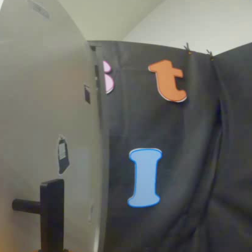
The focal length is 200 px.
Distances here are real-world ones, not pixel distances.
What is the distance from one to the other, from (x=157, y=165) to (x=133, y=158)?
0.403 feet

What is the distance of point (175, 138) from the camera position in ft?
3.20

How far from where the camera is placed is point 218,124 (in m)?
1.04

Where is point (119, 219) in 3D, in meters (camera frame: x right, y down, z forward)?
(-0.006, 0.491, 0.852)

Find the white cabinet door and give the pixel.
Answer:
(34,146)

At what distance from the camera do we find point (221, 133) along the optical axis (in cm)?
103.6

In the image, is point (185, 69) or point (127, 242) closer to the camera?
point (127, 242)

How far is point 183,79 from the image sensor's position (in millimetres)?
1060

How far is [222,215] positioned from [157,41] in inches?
63.01

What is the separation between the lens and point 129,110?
38.01 inches

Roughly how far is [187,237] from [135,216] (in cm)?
36.7

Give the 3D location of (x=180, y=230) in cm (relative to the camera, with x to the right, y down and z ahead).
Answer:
(33.1, 58.1, 90.4)

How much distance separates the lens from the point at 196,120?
3.318 feet

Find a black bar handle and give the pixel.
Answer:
(51, 226)

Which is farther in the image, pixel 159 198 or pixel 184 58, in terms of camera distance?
pixel 184 58

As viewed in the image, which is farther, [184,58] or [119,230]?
[184,58]

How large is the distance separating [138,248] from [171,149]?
1.921ft

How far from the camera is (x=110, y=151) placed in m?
0.90

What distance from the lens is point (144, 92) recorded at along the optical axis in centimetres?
100.1
